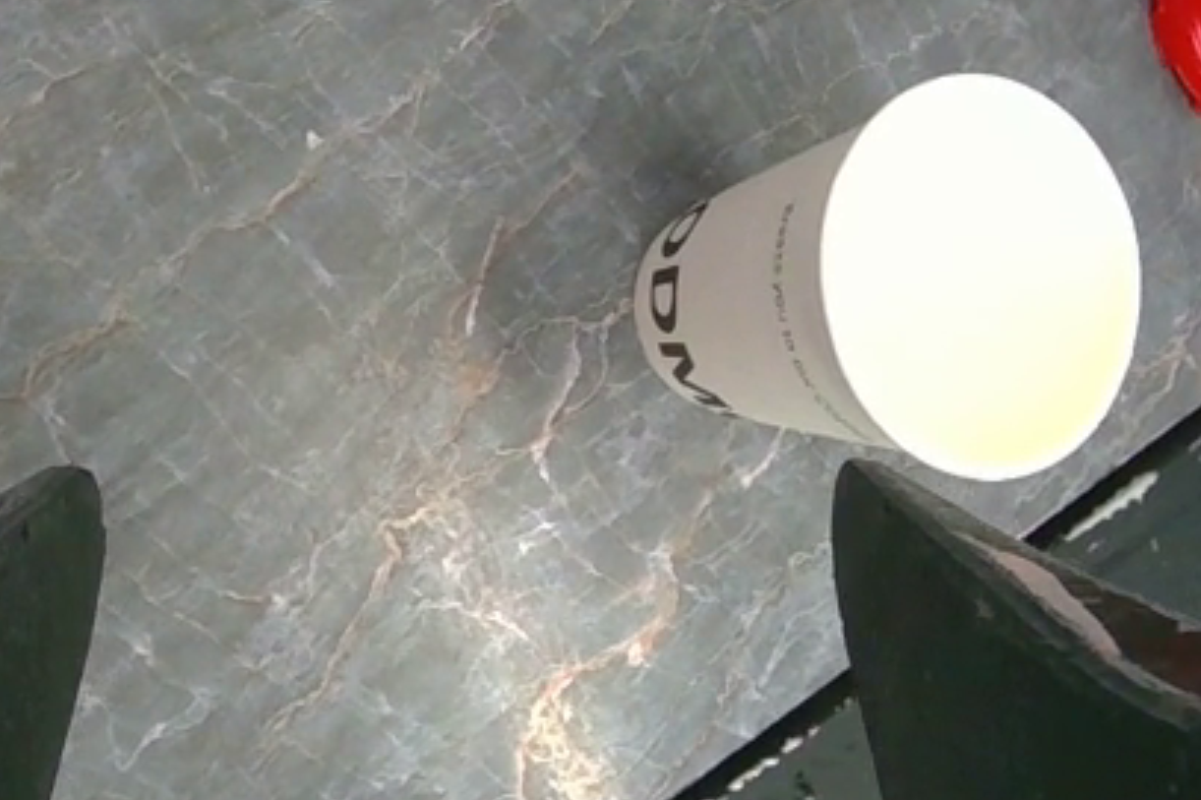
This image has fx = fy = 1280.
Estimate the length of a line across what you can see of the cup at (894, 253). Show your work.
Physical size ~ 10.4 cm
Edges: (707, 202), (1136, 320)
Size in pixels = sqrt((1136 - 707)**2 + (320 - 202)**2) = 445 px
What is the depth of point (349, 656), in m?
0.336
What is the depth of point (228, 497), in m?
0.326
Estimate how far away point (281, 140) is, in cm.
33.5
